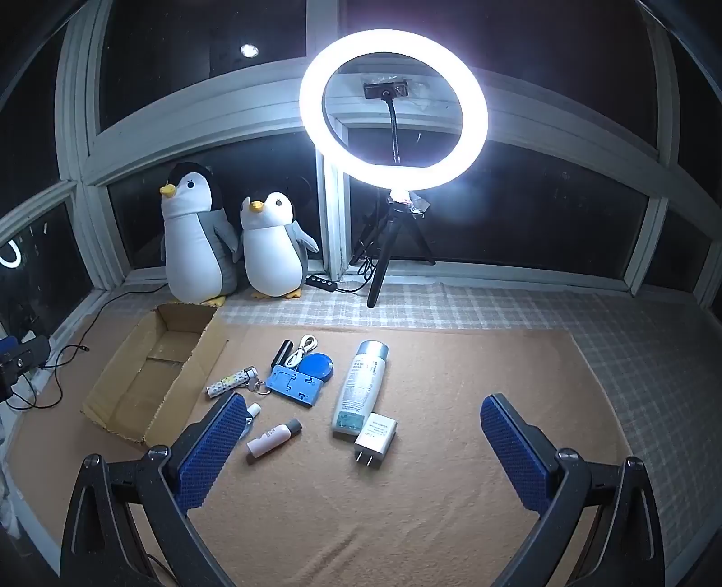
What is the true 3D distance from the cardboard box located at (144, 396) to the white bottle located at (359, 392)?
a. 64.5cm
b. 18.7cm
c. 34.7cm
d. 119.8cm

c.

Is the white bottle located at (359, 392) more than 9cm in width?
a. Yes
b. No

b.

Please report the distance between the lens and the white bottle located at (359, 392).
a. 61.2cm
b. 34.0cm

b.

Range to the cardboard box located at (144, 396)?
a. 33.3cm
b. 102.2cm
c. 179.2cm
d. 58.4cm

a.

